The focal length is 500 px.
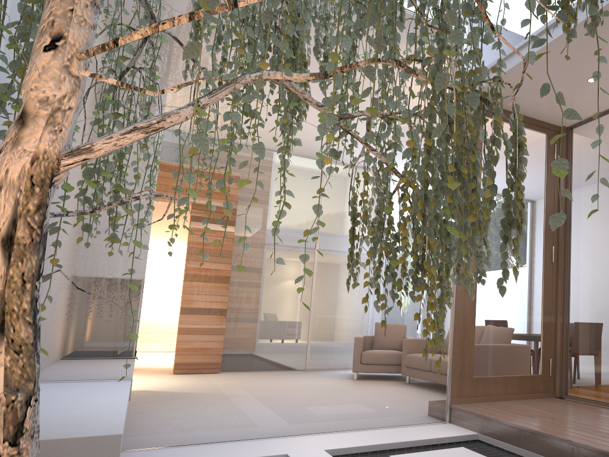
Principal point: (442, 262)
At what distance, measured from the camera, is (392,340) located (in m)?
3.62

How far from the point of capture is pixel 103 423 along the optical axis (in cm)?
168

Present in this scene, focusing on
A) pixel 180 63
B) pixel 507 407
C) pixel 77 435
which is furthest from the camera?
pixel 507 407

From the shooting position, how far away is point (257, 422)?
3.11 metres

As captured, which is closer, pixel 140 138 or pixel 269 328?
pixel 140 138

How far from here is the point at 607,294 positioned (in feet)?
13.3

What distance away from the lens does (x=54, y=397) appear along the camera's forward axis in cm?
216

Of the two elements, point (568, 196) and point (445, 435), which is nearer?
point (568, 196)

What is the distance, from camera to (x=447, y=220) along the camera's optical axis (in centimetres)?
158

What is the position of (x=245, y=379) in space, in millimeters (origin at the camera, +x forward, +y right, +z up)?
(3091, -1223, -723)

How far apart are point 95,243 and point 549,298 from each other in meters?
3.34

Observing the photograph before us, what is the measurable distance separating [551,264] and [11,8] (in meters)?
3.90

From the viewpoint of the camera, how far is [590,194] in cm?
435

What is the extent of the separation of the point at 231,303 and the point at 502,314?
6.89 ft

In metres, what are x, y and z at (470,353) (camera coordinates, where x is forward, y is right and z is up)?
(3.95, 0.21, -0.72)

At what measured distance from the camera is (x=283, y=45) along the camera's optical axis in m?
0.85

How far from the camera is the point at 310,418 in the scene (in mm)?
3279

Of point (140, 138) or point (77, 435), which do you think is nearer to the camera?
point (140, 138)

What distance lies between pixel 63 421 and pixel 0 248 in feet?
4.09

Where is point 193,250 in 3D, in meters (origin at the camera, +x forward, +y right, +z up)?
(3.00, -1.51, 0.07)

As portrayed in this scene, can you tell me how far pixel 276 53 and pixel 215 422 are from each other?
2.21 m

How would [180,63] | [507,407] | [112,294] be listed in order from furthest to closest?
[507,407], [180,63], [112,294]

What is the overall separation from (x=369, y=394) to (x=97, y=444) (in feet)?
6.86
